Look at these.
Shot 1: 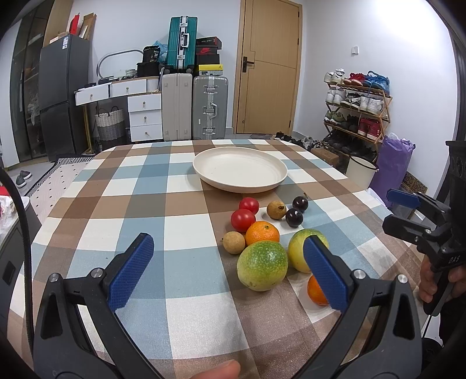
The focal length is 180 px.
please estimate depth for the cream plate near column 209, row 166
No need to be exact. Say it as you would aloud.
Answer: Fifteen inches.
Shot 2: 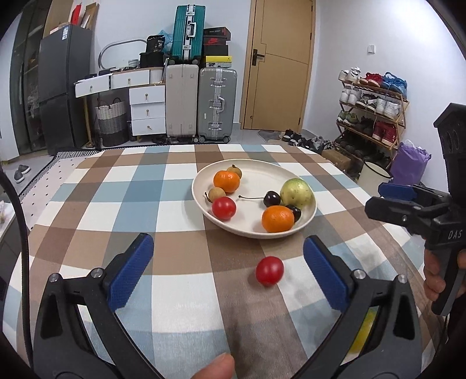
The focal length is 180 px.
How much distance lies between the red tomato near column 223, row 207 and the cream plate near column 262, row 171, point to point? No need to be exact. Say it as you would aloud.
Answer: Six inches.
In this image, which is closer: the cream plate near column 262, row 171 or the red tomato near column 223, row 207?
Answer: The red tomato.
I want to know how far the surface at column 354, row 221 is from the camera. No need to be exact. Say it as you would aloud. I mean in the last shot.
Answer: Ten inches.
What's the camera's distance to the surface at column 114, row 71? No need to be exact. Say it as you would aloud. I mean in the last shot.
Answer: Forty-six inches.
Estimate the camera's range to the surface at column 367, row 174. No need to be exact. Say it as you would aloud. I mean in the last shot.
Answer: Thirty-six inches.
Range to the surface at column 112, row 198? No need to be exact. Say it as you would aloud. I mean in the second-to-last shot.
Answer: Eleven inches.
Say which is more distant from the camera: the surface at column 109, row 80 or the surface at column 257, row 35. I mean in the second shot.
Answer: The surface at column 257, row 35.
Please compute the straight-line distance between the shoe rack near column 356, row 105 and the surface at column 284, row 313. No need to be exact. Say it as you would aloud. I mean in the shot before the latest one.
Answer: Sixty-two inches.
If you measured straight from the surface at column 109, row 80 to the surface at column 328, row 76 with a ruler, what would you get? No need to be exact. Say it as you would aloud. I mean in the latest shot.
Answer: Ninety-one inches.
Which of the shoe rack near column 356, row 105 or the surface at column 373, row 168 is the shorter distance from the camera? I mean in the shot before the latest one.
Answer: The surface at column 373, row 168.
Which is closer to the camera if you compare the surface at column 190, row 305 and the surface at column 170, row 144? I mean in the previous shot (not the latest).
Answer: The surface at column 190, row 305.
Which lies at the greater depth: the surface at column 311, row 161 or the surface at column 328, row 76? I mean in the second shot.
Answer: The surface at column 328, row 76.
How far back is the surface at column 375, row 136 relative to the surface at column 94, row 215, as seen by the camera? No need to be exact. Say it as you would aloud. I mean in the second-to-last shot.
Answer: Thirty-one inches.
